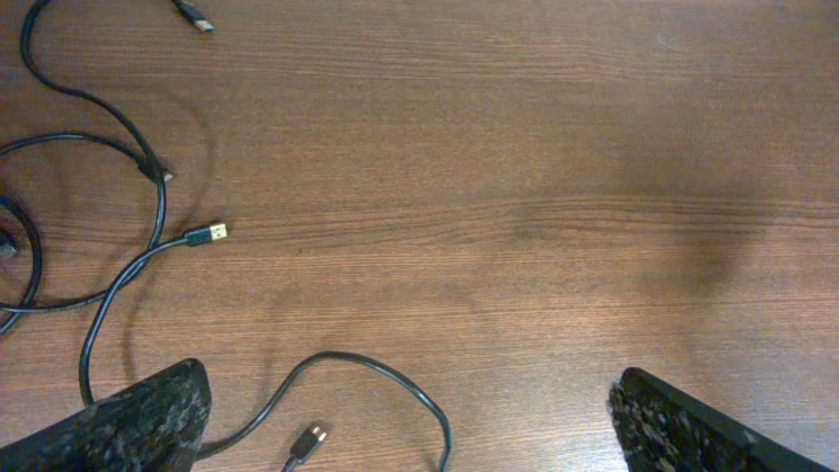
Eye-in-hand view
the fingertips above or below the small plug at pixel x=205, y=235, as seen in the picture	below
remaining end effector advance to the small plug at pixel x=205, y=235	24 cm
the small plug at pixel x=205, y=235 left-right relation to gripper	left
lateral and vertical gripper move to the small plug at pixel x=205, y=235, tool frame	left 18 cm, then down 8 cm
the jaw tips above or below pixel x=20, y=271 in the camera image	below
